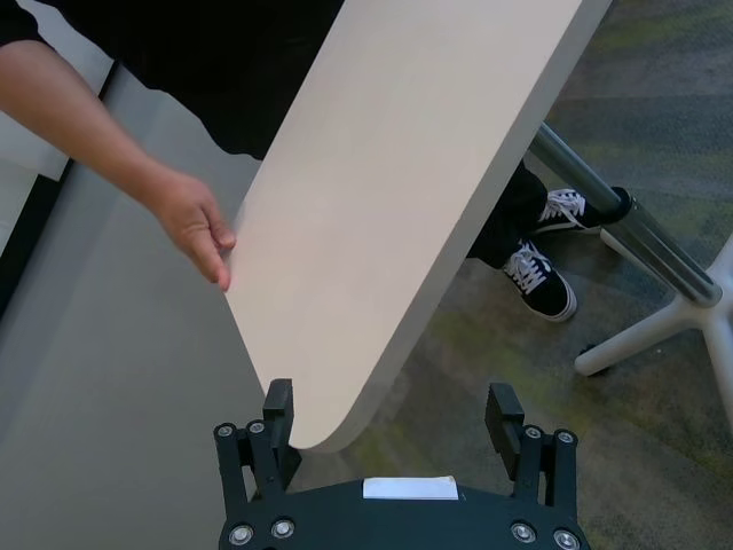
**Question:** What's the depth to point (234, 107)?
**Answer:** 66cm

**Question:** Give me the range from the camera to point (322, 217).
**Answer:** 33cm

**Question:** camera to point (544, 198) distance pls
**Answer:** 102cm

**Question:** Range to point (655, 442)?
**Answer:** 79cm

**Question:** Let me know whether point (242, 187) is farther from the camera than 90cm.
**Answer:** yes

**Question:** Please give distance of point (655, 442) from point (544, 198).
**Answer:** 54cm

